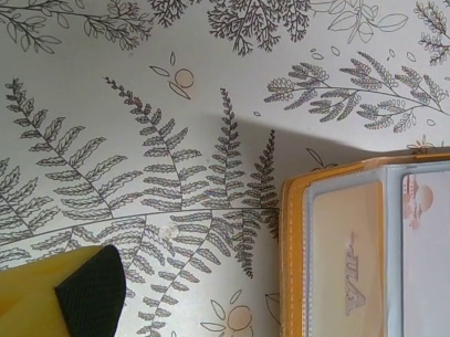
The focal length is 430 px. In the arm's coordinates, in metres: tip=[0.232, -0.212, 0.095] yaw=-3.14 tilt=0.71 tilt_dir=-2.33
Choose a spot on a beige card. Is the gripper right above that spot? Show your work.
Beige card: pixel (347, 222)
Going straight down, the gripper lands at: (184, 204)
Offset right in the image ≈ 0.059 m
Offset up in the image ≈ -0.009 m
Image right, in the arm's axes = (cos(yaw), sin(yaw)) = (cos(-3.14), sin(-3.14)) = (-1.000, -0.002)
Image up, in the arm's axes = (-sin(yaw), cos(yaw)) = (0.002, -1.000)
Move = offset right * image right + offset up * image up = 0.059 * (-1.000, -0.002) + (-0.009) * (0.002, -1.000) = (-0.059, 0.009) m
Target = tip + move = (0.232, -0.212) + (-0.059, 0.009) = (0.173, -0.203) m
Length of the move = sqrt((-0.059)^2 + 0.009^2) = 0.060 m
Lined up (within 0.02 m)? 0.060 >= 0.02, so no
